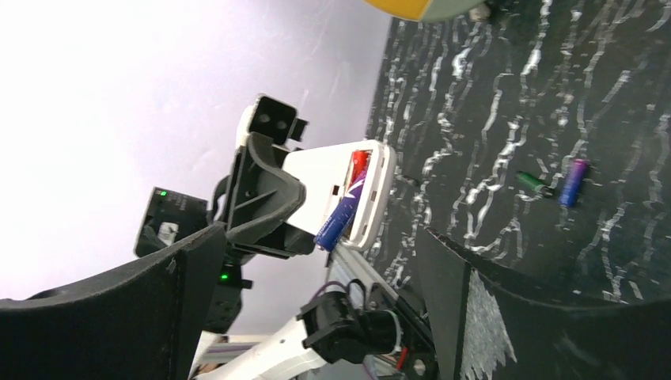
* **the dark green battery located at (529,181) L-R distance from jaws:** 20.6 centimetres right.
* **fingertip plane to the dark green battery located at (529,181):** 14.6 centimetres.
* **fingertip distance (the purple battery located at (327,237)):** 1.0 centimetres.
